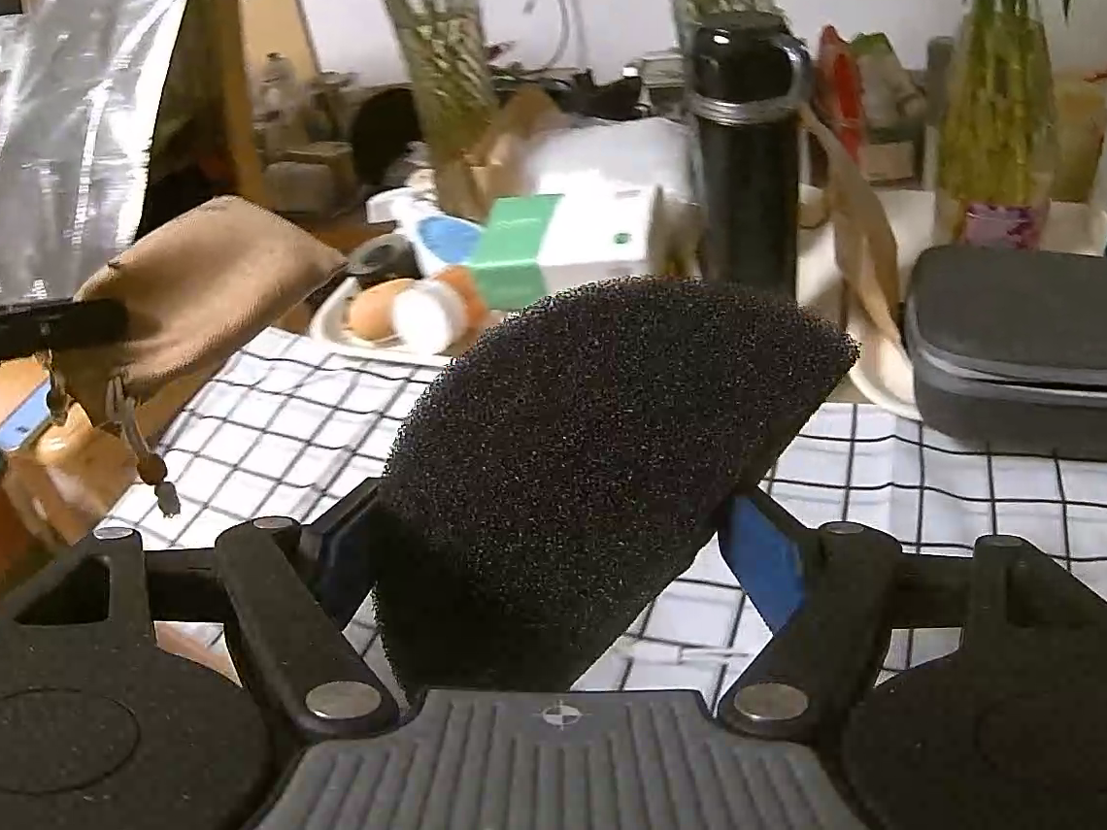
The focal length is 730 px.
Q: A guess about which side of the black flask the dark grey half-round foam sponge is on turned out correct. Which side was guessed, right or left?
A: Left
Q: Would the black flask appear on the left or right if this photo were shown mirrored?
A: Left
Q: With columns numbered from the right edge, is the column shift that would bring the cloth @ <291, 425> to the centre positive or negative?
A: Negative
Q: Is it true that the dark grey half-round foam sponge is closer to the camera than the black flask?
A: Yes
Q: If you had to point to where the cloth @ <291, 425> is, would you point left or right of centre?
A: Left
